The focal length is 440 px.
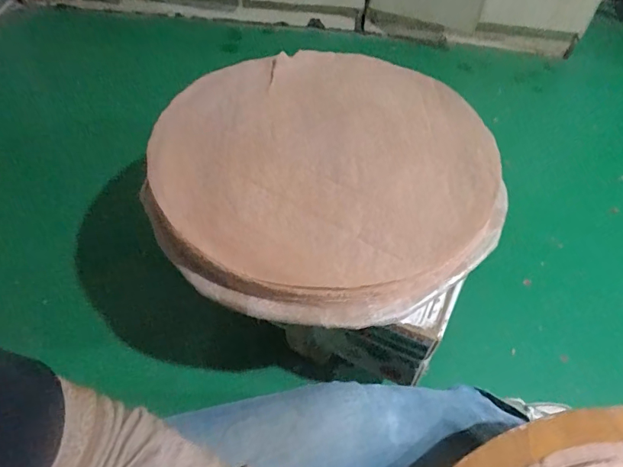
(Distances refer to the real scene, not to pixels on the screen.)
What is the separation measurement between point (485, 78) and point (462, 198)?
36.82 inches

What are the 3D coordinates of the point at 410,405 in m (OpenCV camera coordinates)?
(0.118, 0.205, 0.525)

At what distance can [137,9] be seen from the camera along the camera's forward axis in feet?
4.490

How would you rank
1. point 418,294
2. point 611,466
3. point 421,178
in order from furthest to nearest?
point 421,178 → point 418,294 → point 611,466

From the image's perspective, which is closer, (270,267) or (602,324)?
(270,267)

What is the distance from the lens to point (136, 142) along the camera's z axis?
1.679 metres

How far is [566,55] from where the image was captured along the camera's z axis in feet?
4.567

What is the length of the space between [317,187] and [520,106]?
0.936 metres

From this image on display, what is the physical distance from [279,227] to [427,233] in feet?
0.677

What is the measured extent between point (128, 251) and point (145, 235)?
6.2 centimetres

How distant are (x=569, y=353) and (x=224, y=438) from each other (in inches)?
28.91

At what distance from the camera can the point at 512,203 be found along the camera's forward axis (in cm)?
107.8

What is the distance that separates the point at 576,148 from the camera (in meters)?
1.215

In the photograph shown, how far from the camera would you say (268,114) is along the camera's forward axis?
0.770 metres

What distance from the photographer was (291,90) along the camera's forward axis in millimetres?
821

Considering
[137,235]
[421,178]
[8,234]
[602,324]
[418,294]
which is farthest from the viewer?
[8,234]

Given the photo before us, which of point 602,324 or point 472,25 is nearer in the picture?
point 602,324

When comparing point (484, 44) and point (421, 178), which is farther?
point (484, 44)

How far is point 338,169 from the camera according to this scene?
69.3 centimetres

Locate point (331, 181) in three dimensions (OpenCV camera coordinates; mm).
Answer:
(31, -79, 670)

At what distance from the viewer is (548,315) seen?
2.907ft

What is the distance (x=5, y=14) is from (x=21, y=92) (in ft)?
0.670

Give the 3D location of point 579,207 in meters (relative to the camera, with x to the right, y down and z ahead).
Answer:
(0.677, -0.067, 1.091)
